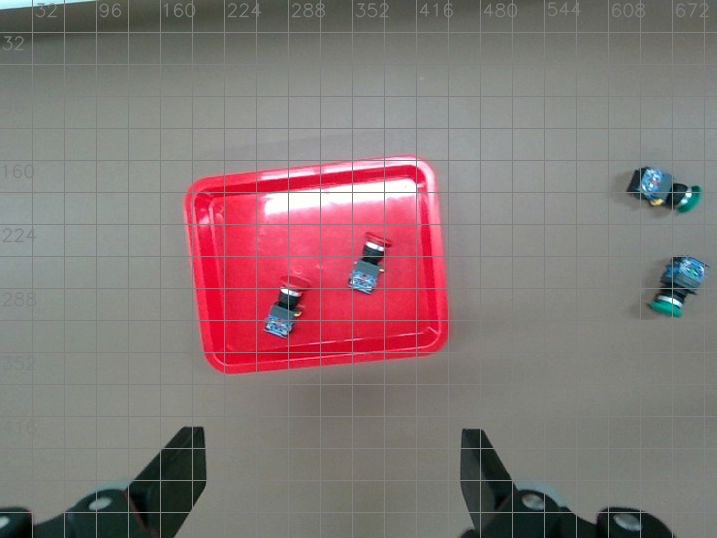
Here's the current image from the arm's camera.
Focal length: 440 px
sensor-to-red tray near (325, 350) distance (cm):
59.7
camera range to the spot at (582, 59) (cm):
57.1
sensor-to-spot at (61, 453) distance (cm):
62.9
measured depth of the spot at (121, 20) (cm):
57.9
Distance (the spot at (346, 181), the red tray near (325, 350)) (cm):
23.2
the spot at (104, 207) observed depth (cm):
60.1
